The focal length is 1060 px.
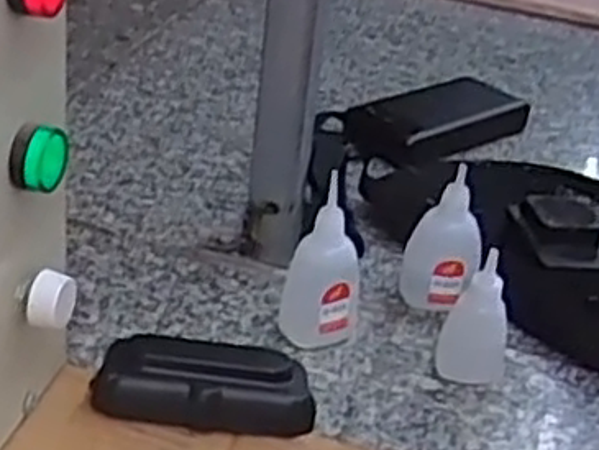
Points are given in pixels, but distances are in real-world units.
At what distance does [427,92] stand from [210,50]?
20.8cm

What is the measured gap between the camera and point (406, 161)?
2.505 feet

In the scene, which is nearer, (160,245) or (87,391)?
(87,391)

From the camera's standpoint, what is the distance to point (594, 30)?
3.439ft

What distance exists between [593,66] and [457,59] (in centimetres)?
12.4

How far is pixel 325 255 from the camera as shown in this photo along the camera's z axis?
574mm

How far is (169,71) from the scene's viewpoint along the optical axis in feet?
2.955

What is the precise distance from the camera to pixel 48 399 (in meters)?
0.522

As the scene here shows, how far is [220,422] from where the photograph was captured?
51.7 cm

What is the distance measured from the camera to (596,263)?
25.34 inches

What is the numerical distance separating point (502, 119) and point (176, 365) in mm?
431

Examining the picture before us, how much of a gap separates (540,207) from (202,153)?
255 mm

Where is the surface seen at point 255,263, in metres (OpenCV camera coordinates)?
(-0.028, 0.024, 0.665)

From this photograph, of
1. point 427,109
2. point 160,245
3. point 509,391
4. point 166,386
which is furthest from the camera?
point 427,109

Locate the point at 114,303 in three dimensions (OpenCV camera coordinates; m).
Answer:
(-0.106, 0.045, 0.606)

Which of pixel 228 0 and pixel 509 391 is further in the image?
pixel 228 0

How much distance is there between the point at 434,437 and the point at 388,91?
1.503 feet

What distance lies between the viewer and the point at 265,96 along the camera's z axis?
0.595 metres

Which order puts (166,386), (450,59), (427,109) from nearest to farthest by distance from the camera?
(166,386), (427,109), (450,59)

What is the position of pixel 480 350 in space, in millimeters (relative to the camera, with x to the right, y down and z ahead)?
(95, 66, 576)

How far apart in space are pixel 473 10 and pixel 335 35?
16.9 cm

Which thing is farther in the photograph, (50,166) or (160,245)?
(160,245)

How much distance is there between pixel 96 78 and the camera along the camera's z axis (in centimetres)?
87.3
